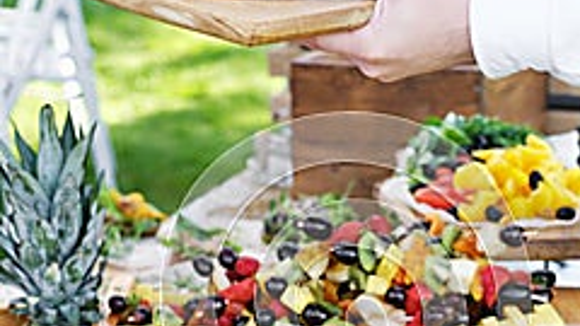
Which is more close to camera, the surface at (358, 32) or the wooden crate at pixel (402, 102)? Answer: the surface at (358, 32)
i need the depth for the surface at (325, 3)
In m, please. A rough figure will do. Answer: 2.3 meters
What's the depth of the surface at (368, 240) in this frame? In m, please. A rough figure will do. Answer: 2.4 meters
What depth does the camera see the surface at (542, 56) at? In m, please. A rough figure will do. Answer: 2.3 meters
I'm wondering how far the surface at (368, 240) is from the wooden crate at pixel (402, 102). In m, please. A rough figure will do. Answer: 1.2 meters
